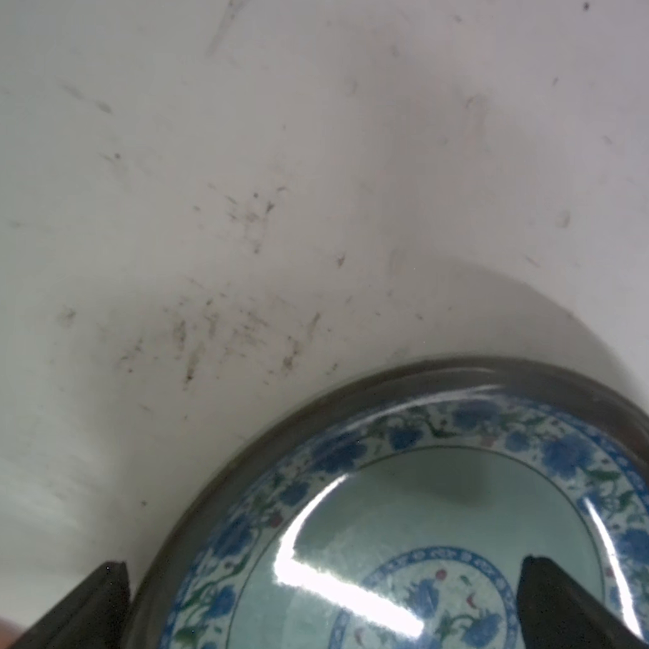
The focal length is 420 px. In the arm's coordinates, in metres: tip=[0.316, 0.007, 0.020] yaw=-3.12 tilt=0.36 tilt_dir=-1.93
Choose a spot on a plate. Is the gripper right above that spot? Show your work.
Plate: pixel (325, 598)
Where the gripper would land: (318, 559)
Error right in the image ~ 0.002 m
Error up in the image ~ -0.011 m
Image right, in the arm's axes = (cos(yaw), sin(yaw)) = (cos(-3.12), sin(-3.12)) = (-1.000, -0.022)
Image up, in the arm's axes = (-sin(yaw), cos(yaw)) = (0.022, -1.000)
Move = error right * image right + error up * image up = 0.002 * (-1.000, -0.022) + (-0.011) * (0.022, -1.000) = (-0.002, 0.011) m
Target = tip + move = (0.316, 0.007) + (-0.002, 0.011) = (0.314, 0.018) m
Length of the move = sqrt((-0.002)**2 + 0.011**2) = 0.011 m
Lined up (within 0.02 m)? 0.011 < 0.02, so yes
